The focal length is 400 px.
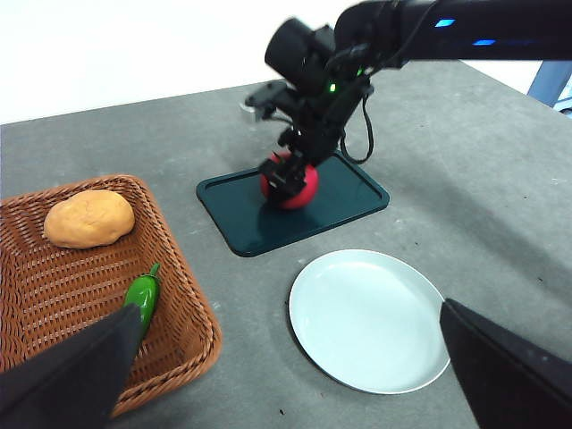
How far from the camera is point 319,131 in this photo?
0.474 meters

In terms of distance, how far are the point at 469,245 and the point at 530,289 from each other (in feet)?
0.304

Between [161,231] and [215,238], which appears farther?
[215,238]

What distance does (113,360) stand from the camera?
106mm

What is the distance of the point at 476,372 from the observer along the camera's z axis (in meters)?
0.101

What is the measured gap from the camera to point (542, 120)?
0.898 metres

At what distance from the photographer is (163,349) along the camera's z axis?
0.409 m

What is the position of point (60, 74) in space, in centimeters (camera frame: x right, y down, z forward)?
(-39.0, -23.6, 68.5)

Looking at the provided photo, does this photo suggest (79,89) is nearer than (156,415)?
No

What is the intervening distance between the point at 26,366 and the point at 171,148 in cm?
62.9

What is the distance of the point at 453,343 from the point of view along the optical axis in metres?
0.113

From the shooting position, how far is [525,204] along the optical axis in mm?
667

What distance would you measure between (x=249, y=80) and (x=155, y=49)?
21.3cm

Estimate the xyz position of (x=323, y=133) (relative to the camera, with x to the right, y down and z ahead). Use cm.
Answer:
(3.7, -9.6, 47.8)

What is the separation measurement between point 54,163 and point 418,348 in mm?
577

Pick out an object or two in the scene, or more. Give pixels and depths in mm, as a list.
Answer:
- green pepper [141,296]: 413 mm
- dark tray [259,228]: 558 mm

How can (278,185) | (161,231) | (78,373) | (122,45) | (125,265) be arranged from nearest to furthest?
(78,373) < (161,231) < (125,265) < (278,185) < (122,45)

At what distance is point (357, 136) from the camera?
77.1 cm
